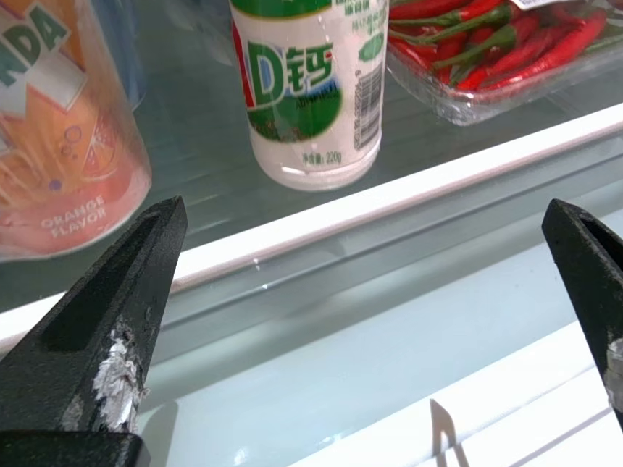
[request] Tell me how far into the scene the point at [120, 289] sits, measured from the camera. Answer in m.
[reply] 0.086
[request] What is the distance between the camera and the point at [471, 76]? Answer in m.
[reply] 0.229
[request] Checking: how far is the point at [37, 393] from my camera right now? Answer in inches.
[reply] 2.6
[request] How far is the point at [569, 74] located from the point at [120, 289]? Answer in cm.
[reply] 23.2
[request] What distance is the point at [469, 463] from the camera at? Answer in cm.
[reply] 20.8
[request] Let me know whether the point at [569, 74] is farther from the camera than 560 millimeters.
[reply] No.
